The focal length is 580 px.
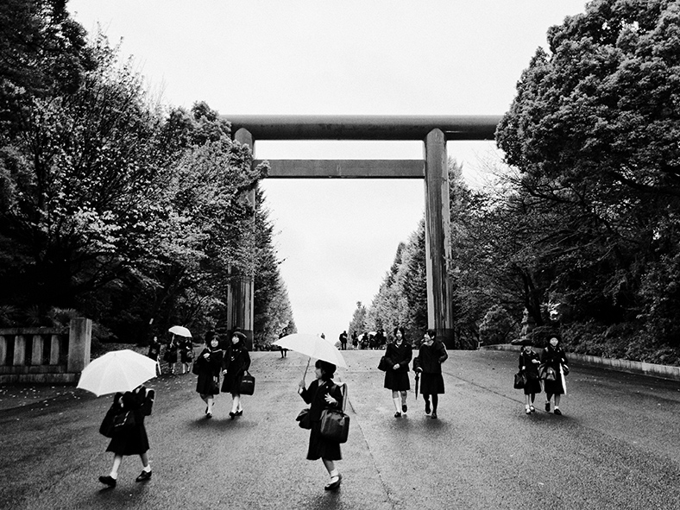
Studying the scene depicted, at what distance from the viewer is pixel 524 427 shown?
866 centimetres

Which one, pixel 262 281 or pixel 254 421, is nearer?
pixel 254 421

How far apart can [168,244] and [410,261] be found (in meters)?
36.9

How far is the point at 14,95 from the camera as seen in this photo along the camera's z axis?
14880 millimetres

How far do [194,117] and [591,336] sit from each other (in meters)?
19.7

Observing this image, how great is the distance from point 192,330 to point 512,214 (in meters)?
20.1

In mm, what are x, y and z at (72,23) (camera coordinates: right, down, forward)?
(-6795, -5883, 14646)

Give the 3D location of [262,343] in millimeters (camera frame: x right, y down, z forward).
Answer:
(-6902, 7853, 51787)

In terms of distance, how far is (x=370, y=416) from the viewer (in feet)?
32.5

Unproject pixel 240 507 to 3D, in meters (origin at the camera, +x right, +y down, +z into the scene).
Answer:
(-0.88, 2.23, 5.11)

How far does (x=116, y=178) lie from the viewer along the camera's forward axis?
1778 centimetres

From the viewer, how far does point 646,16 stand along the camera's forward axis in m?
15.9

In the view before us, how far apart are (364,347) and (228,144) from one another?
95.0 ft

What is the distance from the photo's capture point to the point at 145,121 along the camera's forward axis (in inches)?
789

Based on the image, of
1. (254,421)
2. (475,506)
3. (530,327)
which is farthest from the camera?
(530,327)

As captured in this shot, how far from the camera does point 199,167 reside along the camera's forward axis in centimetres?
2144

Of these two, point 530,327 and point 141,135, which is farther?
point 530,327

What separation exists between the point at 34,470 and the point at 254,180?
21.8 meters

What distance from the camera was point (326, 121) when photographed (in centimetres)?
3141

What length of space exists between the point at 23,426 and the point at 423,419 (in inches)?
254

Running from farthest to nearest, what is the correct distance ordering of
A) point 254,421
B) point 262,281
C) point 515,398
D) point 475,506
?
point 262,281
point 515,398
point 254,421
point 475,506

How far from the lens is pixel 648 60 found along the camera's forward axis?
14791 millimetres

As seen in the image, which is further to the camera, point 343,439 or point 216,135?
point 216,135
